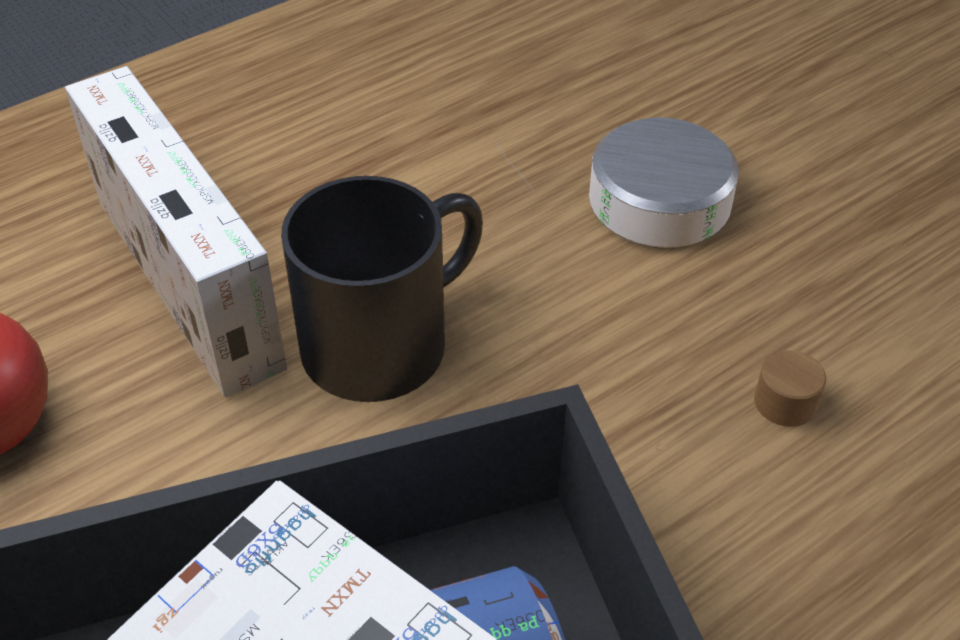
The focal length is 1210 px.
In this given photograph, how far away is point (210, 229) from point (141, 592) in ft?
0.568

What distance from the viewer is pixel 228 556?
0.452 metres

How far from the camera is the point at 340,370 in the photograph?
2.004ft

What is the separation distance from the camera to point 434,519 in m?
0.563

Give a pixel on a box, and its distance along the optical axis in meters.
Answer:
(180, 231), 0.585 meters

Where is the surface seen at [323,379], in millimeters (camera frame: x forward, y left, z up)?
(624, 81, -31)

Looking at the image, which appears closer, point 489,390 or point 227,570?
point 227,570

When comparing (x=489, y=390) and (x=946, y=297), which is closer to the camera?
(x=489, y=390)

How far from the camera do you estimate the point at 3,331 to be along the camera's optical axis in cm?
57.4

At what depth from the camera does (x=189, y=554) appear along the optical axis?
522mm

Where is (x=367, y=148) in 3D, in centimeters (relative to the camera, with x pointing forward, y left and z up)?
(76.5, 7.1, 10.8)

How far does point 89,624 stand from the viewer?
53.6 centimetres

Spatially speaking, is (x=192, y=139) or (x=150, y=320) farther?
(x=192, y=139)

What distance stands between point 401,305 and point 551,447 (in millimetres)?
100

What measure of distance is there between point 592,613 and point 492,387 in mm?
140

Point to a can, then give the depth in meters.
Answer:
(663, 182), 0.691 meters

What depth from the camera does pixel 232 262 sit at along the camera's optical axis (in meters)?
0.571

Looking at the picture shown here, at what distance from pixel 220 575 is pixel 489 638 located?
0.112 m

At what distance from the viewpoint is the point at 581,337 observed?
2.157ft
